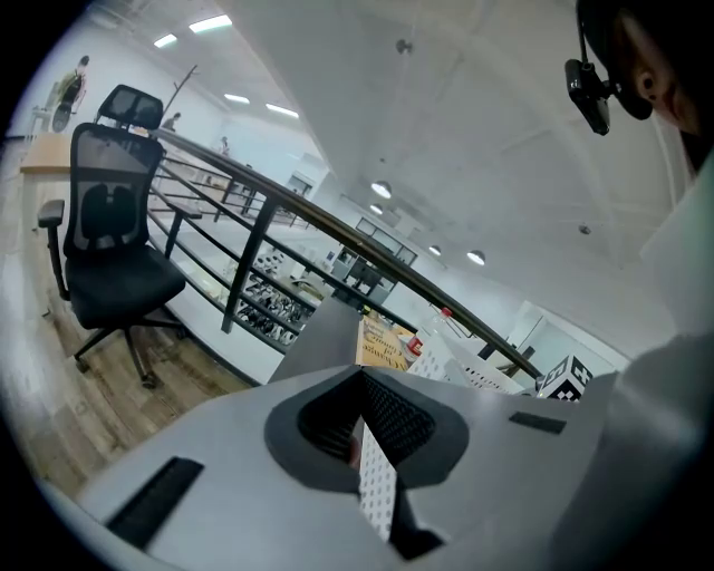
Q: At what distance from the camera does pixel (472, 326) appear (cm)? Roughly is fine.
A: 76cm.
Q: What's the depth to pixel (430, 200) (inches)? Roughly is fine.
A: 183in.
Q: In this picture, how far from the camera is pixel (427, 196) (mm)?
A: 4576mm.
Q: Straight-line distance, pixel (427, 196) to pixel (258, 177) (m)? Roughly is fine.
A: 5.17m.
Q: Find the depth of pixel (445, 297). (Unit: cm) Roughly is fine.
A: 73cm.
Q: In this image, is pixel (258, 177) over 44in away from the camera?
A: No.
